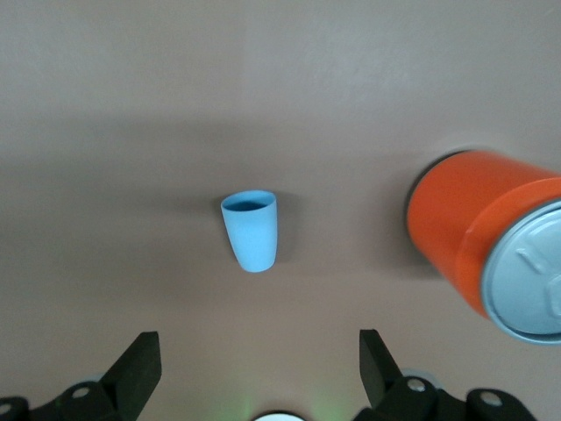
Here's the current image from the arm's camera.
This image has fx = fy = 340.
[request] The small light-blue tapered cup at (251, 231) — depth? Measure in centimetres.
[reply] 46.7
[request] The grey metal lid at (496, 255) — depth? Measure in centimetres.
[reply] 32.5
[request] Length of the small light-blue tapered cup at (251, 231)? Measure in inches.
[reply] 4.8
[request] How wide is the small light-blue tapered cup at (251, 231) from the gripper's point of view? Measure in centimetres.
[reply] 7.3
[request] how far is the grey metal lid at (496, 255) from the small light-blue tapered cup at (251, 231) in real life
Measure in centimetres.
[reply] 28.8
